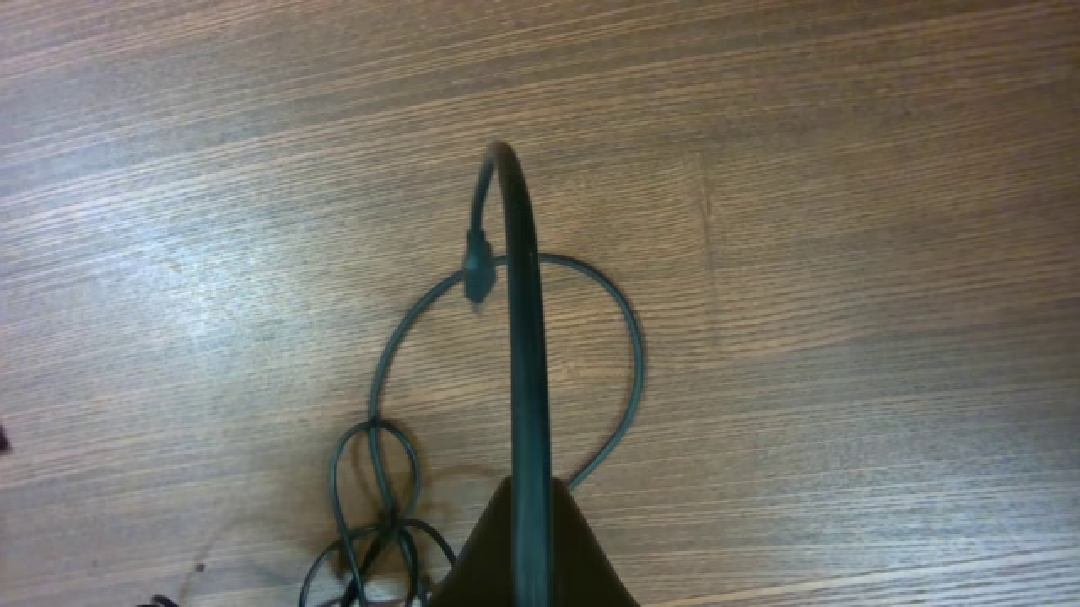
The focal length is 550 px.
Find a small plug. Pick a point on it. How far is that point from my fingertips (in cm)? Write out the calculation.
Where the fingertips would meet: at (533, 503), depth ≈ 9.5 cm
Small plug: at (478, 267), depth ≈ 27.0 cm
Ahead = object depth − fingertip depth = 27.0 − 9.5 = 17.5 cm
Right of the fingertips ≈ -2.7 cm
Down from the fingertips ≈ -5.2 cm
Straight-line distance = √(ahead² + right² + down²) = √(17.5² + (-2.7)² + (-5.2)²) = 18.5 cm
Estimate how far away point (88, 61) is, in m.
0.273
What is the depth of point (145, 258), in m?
0.281
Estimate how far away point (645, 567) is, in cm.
27.8
